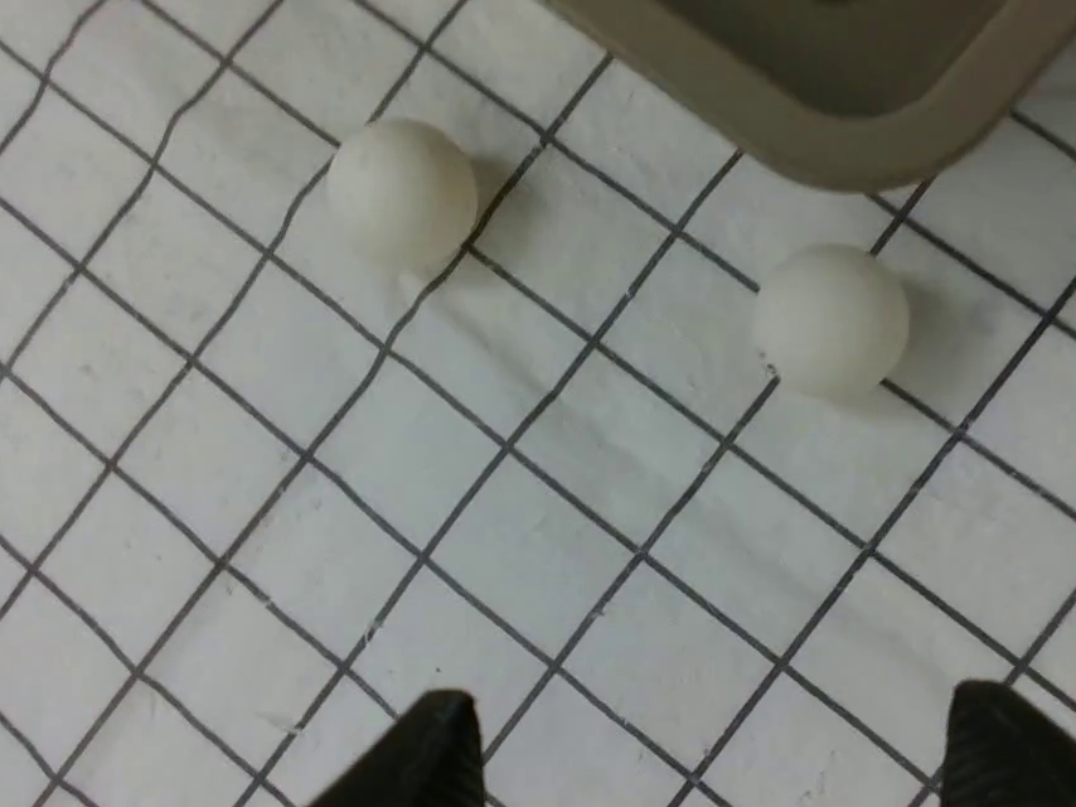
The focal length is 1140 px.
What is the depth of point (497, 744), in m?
0.32
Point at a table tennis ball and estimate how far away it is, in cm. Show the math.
Pixel: (402, 191)
Edges: (352, 244), (453, 143)
Span in the image = √((453 − 352)² + (244 − 143)²) = 143 px
True span ≈ 3.8 cm
Depth = focal length × true span / span in the image = 1140 × 3.8 / 143 = 30.3 cm
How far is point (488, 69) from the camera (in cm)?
33.5
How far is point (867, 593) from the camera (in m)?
0.30
